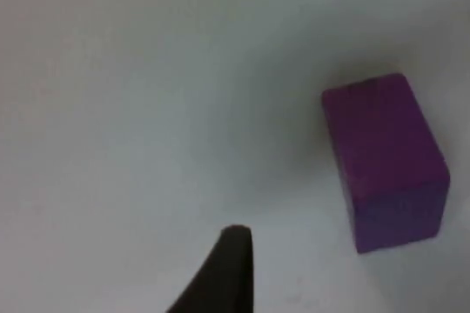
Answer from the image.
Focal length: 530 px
How much is the width of the purple block at (393, 169)? I need it in millimeters.
30 mm
If you measured the purple block at (393, 169) with a tape, what would you get along its longest side?
(1) 29 mm (2) 57 mm (3) 15 mm
(2) 57 mm
